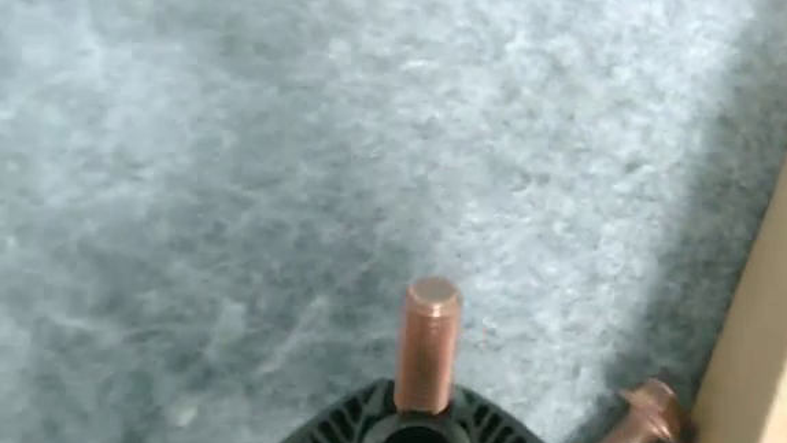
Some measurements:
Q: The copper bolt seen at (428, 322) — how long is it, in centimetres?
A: around 2.4 centimetres
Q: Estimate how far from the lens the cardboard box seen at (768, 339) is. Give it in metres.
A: around 0.139 metres
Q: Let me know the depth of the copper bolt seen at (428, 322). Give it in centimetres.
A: around 9.6 centimetres
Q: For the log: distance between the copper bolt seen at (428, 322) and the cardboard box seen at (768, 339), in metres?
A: around 0.086 metres
